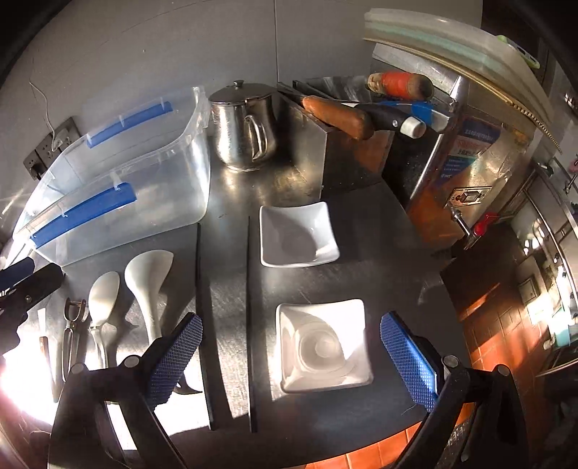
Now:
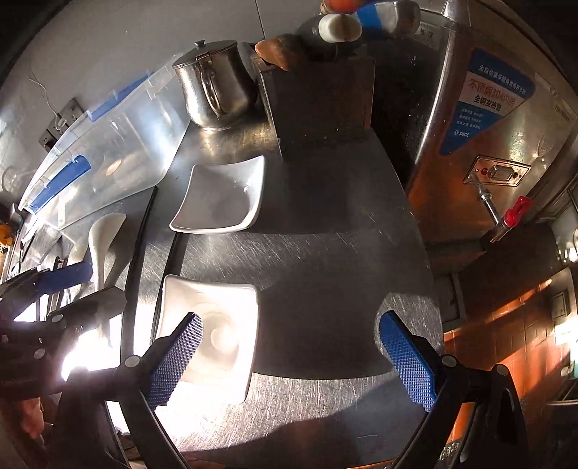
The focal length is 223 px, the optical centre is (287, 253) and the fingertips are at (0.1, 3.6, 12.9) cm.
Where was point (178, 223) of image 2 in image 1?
[264, 259]
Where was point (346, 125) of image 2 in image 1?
[367, 174]
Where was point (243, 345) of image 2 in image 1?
[348, 346]
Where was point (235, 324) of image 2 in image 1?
[334, 333]
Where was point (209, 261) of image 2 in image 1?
[292, 289]
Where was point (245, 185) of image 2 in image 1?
[311, 226]
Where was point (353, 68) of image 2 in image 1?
[383, 133]
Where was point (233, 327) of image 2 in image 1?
[333, 337]
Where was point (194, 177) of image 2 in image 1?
[263, 218]
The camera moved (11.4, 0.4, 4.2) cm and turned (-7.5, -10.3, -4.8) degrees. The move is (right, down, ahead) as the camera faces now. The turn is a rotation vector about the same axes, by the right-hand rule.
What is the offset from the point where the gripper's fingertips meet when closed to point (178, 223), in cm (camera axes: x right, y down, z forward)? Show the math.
Match in image 1: (264, 259)
Lens distortion: too large to triangulate
Depth by eye ≈ 18.1 cm
Right of the camera ≈ -9.7 cm
Down from the camera ≈ -2.7 cm
Offset = (right, down, depth) − fingertips = (-9.7, -2.7, 18.1) − (0.1, 3.6, 12.9) = (-9.8, -6.3, 5.2) cm
Between the fingers? no
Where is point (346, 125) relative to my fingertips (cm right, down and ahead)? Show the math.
Match in image 1: (367, 174)
Lens distortion: large, but it has little effect on this depth
Corrected for the turn = (367, 174) rotated by (7.5, 10.3, 4.8) degrees = (432, 140)
Parallax in x = 432 − 346 = 86 px
Pixels from centre = 432 − 287 = 145 px
Depth = (focal length × move right − pixels from centre × move ahead) ÷ parallax = (223 × 11.4 − 145 × 4.2) ÷ 86 = (2542.2 − 609) ÷ 86 = 1933.2 ÷ 86 = 22.5 cm
Right of the camera ≈ 6.9 cm
Down from the camera ≈ -15.3 cm
Offset = (right, down, depth) − fingertips = (6.9, -15.3, 22.5) − (0.1, 3.6, 12.9) = (6.8, -18.9, 9.6) cm
Between the fingers? no
